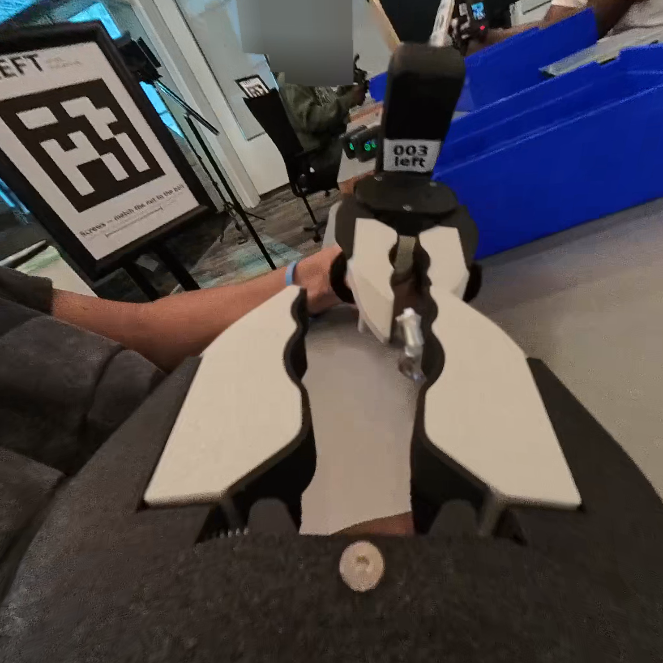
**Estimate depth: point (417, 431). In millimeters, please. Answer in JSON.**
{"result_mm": 73}

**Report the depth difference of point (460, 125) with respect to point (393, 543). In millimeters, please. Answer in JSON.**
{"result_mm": 398}

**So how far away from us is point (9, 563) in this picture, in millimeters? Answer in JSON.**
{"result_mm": 195}

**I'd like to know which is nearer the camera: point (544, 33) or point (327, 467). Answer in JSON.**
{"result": "point (327, 467)"}

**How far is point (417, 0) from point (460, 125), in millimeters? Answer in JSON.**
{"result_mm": 3644}

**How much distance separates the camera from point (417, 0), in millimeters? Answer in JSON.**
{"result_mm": 2940}

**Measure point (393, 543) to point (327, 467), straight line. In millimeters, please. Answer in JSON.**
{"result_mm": 205}

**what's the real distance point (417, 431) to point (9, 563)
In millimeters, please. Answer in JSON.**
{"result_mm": 228}

